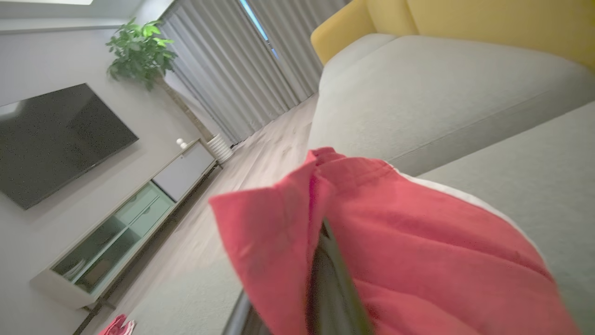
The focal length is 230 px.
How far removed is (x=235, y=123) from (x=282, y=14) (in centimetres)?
168.9

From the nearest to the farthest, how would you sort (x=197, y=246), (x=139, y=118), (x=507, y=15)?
(x=507, y=15) < (x=197, y=246) < (x=139, y=118)

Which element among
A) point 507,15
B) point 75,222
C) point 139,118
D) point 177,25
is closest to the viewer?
point 507,15

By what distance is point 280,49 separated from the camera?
312.7 cm

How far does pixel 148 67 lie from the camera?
275.5cm

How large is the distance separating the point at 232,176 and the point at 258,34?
2041 millimetres

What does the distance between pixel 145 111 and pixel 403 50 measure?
2.997 meters

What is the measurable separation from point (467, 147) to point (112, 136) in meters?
2.858

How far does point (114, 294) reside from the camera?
5.908 feet

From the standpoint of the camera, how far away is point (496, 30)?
1.787ft

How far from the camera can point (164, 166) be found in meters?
2.283

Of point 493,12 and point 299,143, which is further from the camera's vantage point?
point 299,143

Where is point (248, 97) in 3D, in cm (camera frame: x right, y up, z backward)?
(-76.2, 137.7, -354.0)

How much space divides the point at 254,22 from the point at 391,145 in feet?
11.096

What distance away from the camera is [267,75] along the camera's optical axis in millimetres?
3332

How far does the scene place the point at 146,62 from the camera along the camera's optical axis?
8.705 ft

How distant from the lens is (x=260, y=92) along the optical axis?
3.478 metres

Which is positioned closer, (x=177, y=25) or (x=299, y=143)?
(x=299, y=143)

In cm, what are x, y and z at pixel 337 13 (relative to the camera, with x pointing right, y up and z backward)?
(37.8, 167.8, -219.1)

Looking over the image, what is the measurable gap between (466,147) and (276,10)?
11.042 ft

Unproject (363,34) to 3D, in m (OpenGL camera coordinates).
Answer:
(0.625, 1.455, -2.163)

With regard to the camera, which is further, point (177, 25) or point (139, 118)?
point (177, 25)

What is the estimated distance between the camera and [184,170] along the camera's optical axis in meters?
2.475
